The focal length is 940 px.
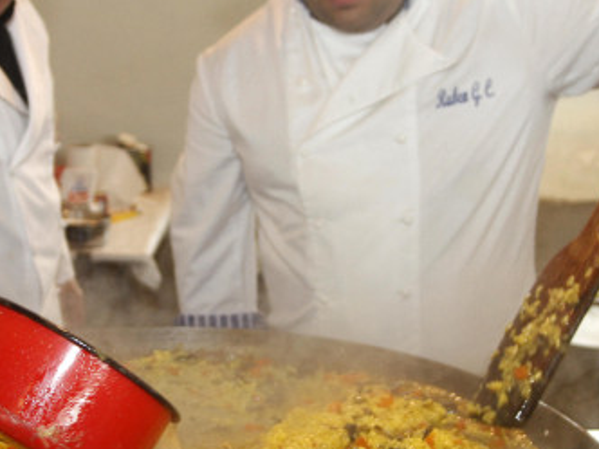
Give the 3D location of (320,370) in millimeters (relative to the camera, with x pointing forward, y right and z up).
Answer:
(1986, 42, -309)

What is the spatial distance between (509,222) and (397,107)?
1.40 feet

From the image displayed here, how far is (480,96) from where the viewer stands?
8.06ft

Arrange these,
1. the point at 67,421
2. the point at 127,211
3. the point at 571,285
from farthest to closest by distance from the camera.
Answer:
the point at 127,211
the point at 571,285
the point at 67,421

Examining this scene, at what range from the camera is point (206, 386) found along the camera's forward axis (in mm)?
1933

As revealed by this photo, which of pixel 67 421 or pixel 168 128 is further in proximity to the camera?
pixel 168 128

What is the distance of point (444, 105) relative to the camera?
2462 millimetres

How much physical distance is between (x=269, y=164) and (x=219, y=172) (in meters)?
0.20

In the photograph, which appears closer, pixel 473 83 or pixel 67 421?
pixel 67 421

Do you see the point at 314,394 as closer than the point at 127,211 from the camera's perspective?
Yes

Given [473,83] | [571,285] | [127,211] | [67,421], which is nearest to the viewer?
[67,421]

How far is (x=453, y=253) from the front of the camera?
2.47 meters

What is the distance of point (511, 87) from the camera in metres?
2.46

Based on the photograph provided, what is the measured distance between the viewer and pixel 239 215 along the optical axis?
2.70 meters

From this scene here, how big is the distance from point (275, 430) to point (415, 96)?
108 cm

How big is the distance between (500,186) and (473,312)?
33 centimetres

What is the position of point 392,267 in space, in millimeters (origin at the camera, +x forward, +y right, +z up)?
(2469, 237, -114)

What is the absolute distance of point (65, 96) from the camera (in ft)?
15.3

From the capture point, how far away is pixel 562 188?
4.60 metres

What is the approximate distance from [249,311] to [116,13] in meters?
2.41

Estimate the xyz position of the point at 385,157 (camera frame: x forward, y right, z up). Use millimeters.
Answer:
(2451, 216, 170)

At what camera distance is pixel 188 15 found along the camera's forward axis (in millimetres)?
4598

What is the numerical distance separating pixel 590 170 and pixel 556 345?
10.5 feet
